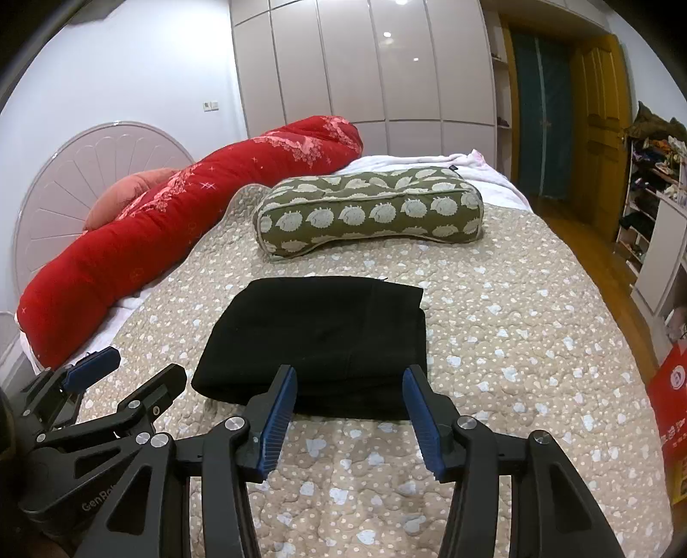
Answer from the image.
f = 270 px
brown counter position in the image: can't see any brown counter
